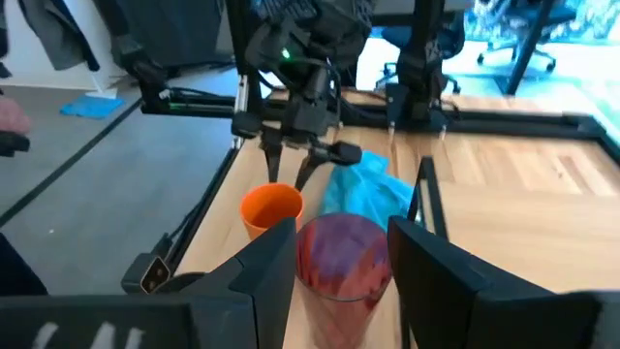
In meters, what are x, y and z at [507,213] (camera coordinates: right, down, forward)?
(0.196, 0.039, 0.318)

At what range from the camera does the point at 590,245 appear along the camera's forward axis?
11.29 inches

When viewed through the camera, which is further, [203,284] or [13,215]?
[13,215]

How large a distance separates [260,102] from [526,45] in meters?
2.67

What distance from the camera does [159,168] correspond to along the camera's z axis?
79.13 inches

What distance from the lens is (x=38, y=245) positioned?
1.55 metres

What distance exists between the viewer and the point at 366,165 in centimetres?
58.4

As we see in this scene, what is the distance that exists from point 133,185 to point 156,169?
0.17 m

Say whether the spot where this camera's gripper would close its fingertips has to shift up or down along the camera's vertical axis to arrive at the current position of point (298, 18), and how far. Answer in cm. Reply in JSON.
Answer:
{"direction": "up", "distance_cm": 20.9}

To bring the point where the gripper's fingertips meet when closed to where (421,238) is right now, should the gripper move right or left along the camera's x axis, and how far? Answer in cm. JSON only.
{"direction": "right", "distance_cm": 1.8}

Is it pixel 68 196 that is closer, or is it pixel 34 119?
pixel 68 196

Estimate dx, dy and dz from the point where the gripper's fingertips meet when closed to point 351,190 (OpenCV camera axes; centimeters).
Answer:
(4.8, 0.6, 40.5)

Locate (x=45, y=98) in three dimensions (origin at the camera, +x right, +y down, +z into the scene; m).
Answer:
(-2.424, -0.693, 2.790)

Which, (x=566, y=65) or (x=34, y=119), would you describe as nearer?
(x=34, y=119)

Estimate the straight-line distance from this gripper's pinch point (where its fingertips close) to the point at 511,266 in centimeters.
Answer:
23.7

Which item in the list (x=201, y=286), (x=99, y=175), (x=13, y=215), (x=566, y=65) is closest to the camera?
(x=201, y=286)

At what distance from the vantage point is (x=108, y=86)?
290.5 cm

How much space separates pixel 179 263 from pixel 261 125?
232mm

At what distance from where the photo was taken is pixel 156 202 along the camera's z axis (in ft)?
5.83

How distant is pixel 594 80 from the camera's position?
2885mm

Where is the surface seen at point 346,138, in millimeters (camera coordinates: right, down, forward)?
(68, -81, 679)

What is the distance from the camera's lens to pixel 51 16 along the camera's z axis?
88.96 inches

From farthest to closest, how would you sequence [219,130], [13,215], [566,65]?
[566,65]
[219,130]
[13,215]

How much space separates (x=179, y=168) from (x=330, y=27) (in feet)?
6.05

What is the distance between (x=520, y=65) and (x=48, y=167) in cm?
359.1

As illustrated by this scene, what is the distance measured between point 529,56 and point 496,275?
3138 millimetres

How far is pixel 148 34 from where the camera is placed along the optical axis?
9.166ft
